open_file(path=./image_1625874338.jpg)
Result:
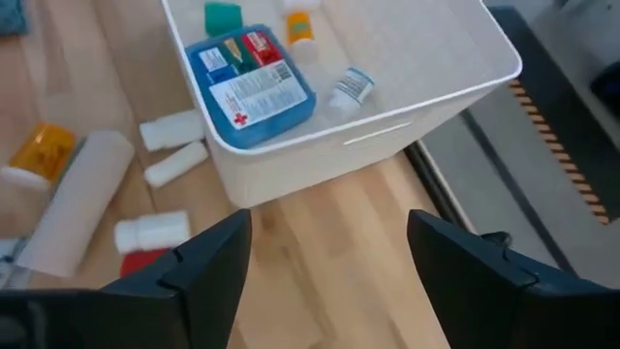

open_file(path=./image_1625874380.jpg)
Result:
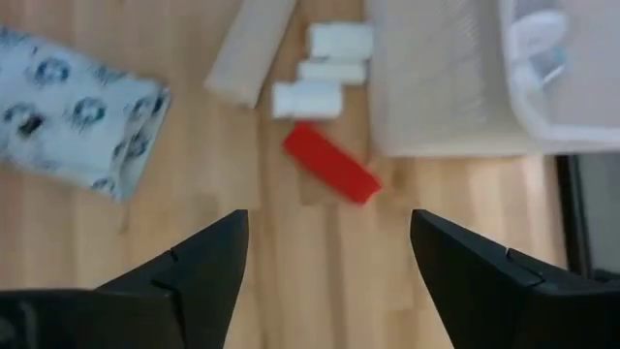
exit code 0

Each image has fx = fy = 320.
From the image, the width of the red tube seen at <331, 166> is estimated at 1.4 inches.
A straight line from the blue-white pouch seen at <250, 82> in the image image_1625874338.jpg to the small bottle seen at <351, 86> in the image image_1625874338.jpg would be 5.6 inches long.
